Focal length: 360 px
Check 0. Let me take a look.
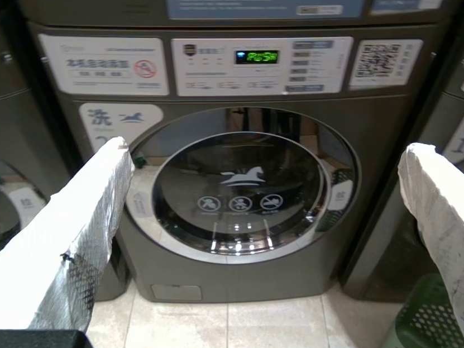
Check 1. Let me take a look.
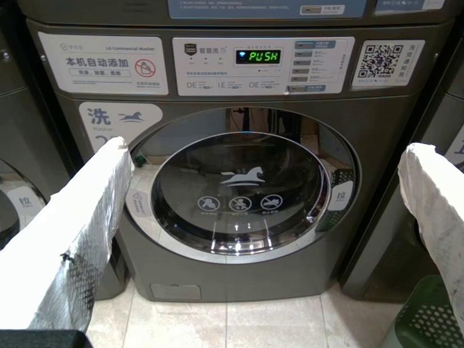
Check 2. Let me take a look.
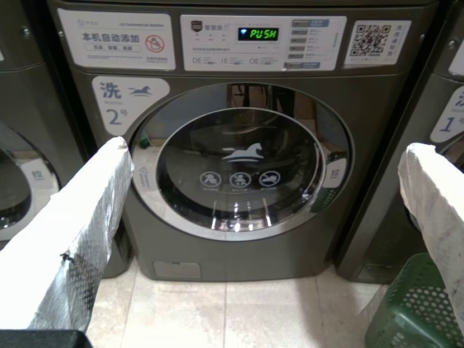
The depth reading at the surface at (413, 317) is 46.6 inches.
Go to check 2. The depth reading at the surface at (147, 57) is 25.8 inches.
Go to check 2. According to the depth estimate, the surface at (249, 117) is 30.6 inches from the camera.
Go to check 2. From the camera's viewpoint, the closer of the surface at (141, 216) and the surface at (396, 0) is the surface at (396, 0).
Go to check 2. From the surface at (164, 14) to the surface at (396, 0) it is 14.9 inches.
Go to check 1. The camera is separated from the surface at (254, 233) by 37.8 inches.
